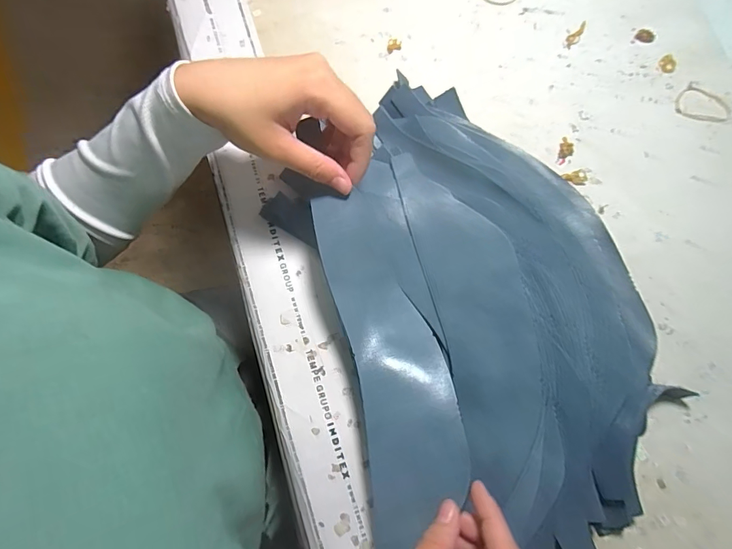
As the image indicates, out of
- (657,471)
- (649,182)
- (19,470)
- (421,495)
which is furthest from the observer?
(649,182)

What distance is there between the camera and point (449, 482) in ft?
0.884

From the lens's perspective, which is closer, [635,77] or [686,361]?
[686,361]

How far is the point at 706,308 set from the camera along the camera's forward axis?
0.340 m

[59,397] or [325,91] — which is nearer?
[59,397]

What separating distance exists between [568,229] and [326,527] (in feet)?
0.902

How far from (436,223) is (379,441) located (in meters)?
0.160

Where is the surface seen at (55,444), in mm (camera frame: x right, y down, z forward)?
(-117, 64, 153)

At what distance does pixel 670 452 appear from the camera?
0.312 metres

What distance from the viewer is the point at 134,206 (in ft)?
1.057

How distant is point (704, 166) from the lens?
1.209 ft

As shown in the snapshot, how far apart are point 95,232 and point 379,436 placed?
26.6 centimetres

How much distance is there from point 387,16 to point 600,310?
32.6cm

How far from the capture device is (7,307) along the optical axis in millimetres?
163

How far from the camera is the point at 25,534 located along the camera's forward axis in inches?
5.42

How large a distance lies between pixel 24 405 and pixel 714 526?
1.372 ft

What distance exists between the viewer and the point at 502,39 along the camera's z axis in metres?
0.393

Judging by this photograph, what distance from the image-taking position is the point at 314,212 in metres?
0.281

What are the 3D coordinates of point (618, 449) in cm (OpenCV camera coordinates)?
(16.8, 11.7, 28.2)

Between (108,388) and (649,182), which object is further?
(649,182)

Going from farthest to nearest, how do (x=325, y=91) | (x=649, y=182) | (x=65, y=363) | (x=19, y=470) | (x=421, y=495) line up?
(x=649, y=182) > (x=421, y=495) > (x=325, y=91) > (x=65, y=363) > (x=19, y=470)

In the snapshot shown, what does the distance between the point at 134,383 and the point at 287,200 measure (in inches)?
7.61

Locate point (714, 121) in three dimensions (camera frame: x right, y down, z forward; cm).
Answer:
(31.2, -13.7, 37.7)
